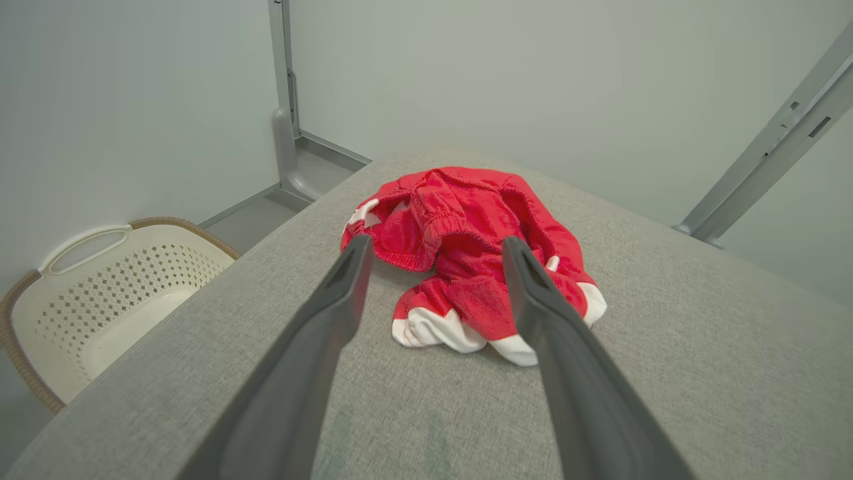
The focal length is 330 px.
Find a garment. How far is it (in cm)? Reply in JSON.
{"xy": [467, 233], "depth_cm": 19.7}
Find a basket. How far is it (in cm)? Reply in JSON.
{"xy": [100, 293], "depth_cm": 46.7}
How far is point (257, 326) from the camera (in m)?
0.20
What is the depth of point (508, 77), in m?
0.63
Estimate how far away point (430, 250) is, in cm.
19.8
